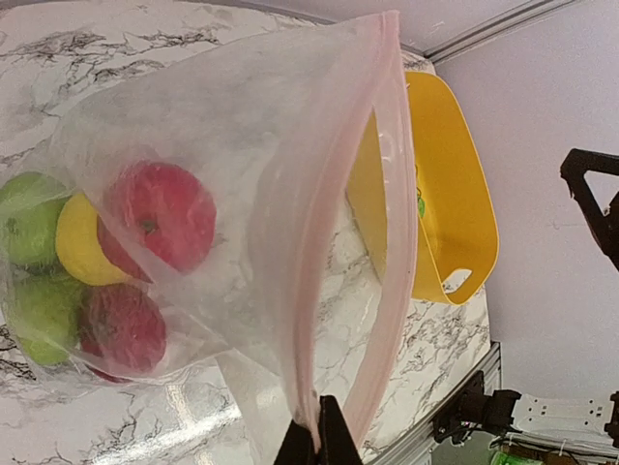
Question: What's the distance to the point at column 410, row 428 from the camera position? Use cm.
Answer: 48.7 cm.

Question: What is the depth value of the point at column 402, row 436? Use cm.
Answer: 47.3 cm.

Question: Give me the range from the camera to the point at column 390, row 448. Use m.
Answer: 0.454 m.

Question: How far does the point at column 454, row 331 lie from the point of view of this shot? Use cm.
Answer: 58.4 cm.

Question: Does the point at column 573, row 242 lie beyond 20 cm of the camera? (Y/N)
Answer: Y.

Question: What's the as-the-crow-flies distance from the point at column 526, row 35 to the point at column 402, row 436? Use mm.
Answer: 828 mm.

